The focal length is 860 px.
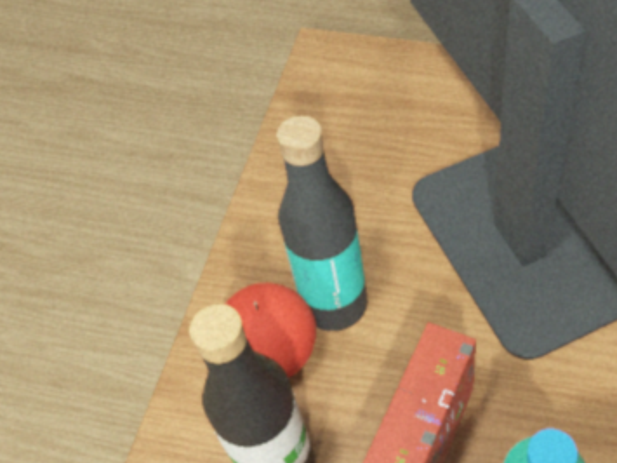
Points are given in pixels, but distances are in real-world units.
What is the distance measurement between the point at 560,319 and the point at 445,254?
122 mm

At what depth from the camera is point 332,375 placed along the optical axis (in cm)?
73.8

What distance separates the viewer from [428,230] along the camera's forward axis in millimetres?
810

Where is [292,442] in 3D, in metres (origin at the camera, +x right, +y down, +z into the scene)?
(-0.011, 0.151, 0.617)

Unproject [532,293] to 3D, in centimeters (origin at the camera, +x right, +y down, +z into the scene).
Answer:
(19.9, 5.5, 74.5)

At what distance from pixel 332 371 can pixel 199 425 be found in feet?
0.392

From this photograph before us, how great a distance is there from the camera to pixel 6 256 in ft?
6.512

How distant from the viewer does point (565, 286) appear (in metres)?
0.744

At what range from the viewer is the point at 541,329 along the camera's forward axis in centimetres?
72.3

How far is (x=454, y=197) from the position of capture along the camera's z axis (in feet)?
2.678

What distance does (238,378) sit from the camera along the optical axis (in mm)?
538

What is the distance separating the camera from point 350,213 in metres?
0.656

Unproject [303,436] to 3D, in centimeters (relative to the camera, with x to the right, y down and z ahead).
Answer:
(-0.3, 15.1, 63.8)

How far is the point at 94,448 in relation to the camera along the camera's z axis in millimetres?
1691
